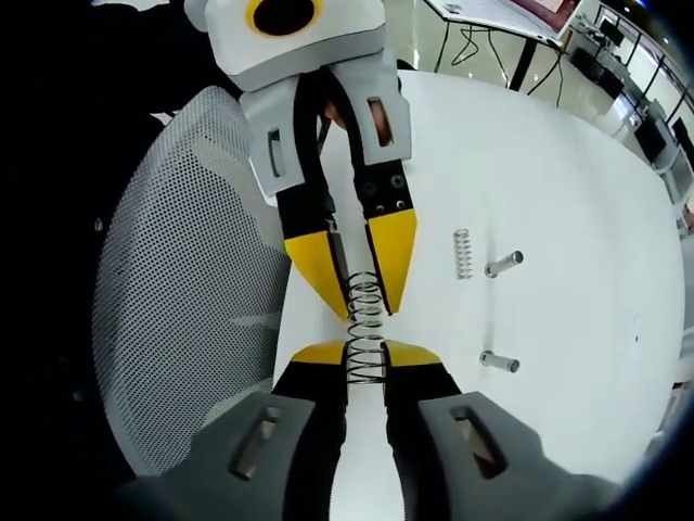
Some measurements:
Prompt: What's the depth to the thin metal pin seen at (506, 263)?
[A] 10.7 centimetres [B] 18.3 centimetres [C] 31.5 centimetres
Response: [B]

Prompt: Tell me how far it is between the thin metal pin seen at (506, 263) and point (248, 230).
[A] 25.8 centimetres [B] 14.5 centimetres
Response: [A]

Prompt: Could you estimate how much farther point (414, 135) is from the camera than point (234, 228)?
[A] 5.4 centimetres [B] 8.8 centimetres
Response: [B]

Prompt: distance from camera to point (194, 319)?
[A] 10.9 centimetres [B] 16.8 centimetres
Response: [B]

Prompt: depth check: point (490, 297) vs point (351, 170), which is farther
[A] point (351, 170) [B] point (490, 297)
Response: [A]

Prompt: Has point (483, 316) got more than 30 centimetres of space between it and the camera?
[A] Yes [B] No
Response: [B]

